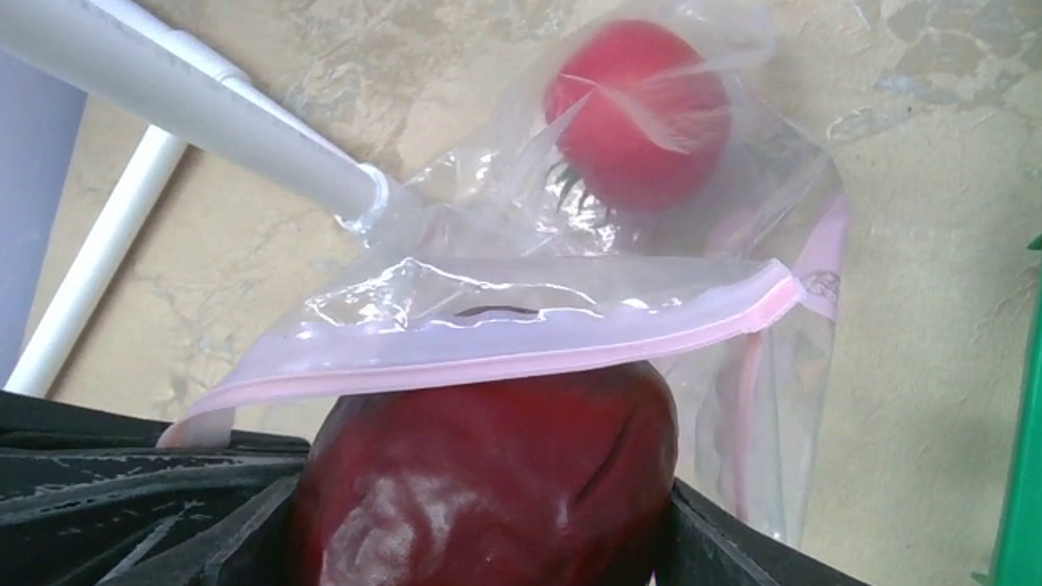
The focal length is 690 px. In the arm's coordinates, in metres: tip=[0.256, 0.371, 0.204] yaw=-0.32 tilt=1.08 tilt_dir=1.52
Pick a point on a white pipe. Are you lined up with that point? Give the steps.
White pipe: pixel (48, 26)
Where the gripper would land, going straight down: (480, 504)
Gap right in the picture: about -0.121 m
Gap up in the picture: about 0.136 m
Picture right, in the arm's axes = (cos(yaw), sin(yaw)) = (cos(-0.32), sin(-0.32)) = (0.949, -0.315)
Picture up, in the arm's axes = (-sin(yaw), cos(yaw)) = (0.315, 0.949)
Move = gap right * picture right + gap up * picture up = -0.121 * (0.949, -0.315) + 0.136 * (0.315, 0.949) = (-0.072, 0.167) m
Target = tip + move = (0.256, 0.371) + (-0.072, 0.167) = (0.184, 0.538) m
Distance to move = sqrt((-0.072)^2 + 0.167^2) = 0.182 m
Lined up (within 0.02 m)? 0.182 >= 0.02, so no
